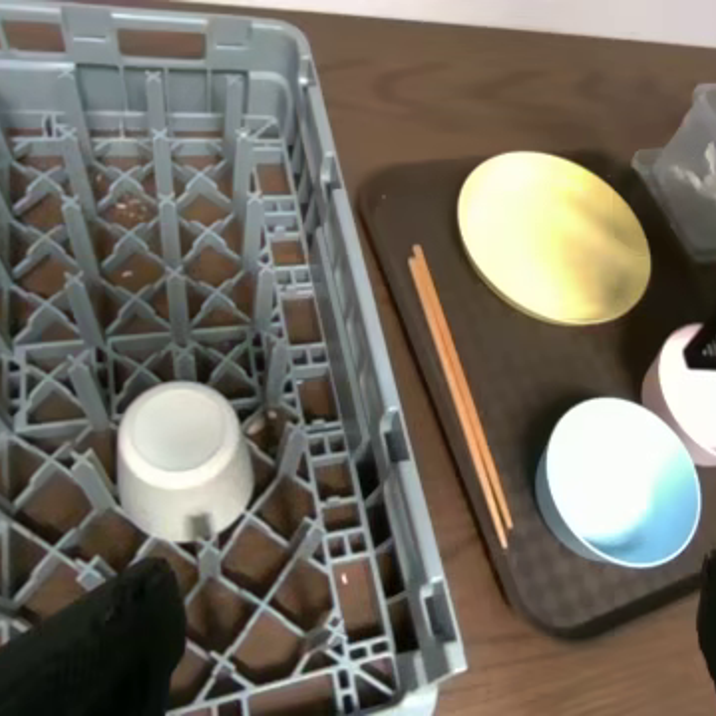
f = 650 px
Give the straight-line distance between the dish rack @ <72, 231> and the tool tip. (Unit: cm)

40.2 cm

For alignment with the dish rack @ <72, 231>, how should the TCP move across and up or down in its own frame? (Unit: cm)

left: 22.6 cm, down: 3.5 cm

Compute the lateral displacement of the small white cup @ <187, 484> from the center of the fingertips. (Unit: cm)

left: 11.6 cm

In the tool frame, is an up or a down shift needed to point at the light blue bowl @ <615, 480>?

down

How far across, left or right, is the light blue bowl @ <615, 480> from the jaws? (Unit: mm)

right: 144 mm

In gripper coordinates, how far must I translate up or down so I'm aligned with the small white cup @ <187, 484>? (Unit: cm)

down: 12.0 cm

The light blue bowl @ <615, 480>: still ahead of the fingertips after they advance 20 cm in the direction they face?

yes

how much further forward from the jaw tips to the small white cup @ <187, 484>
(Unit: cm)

18.3 cm

